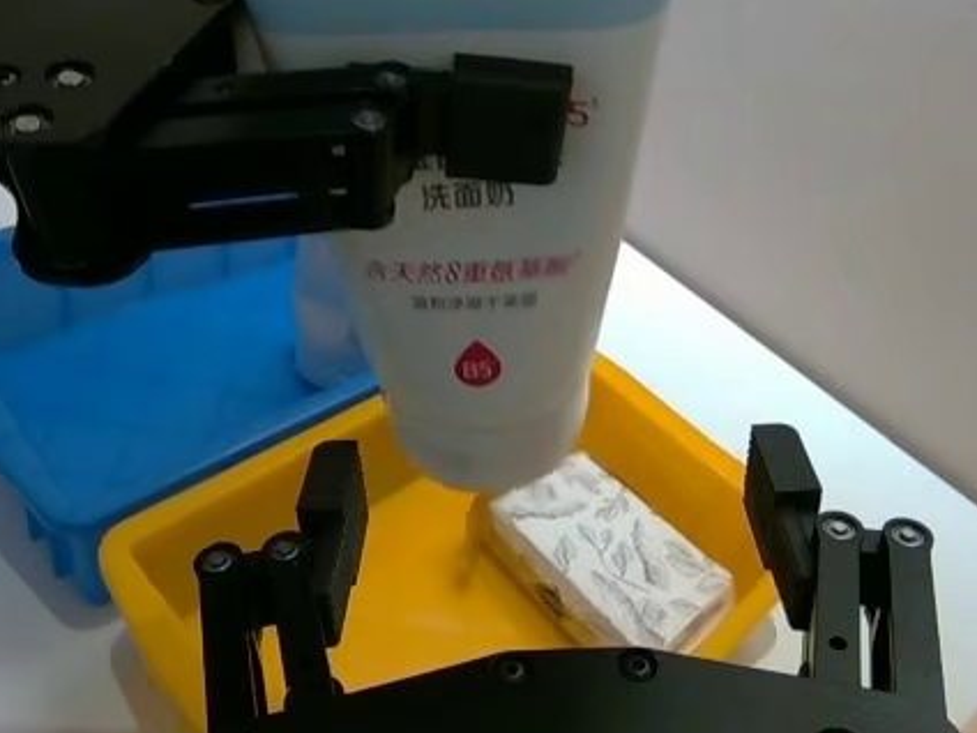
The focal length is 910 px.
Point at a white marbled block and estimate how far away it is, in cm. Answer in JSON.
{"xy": [609, 552], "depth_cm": 39.9}
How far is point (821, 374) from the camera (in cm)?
59.0
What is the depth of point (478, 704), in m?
0.11
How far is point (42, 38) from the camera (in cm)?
11.9
